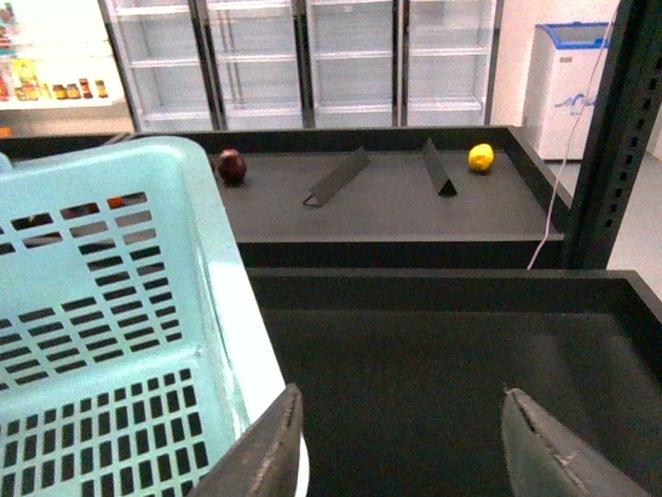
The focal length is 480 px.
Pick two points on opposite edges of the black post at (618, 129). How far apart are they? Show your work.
Actual size ≈ 7.3 cm
Edges: (594, 121), (647, 139)
Size in the image = √((647 - 594)² + (139 - 121)²) = 56 px
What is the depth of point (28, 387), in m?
0.377
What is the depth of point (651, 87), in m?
0.585
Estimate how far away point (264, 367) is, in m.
0.191
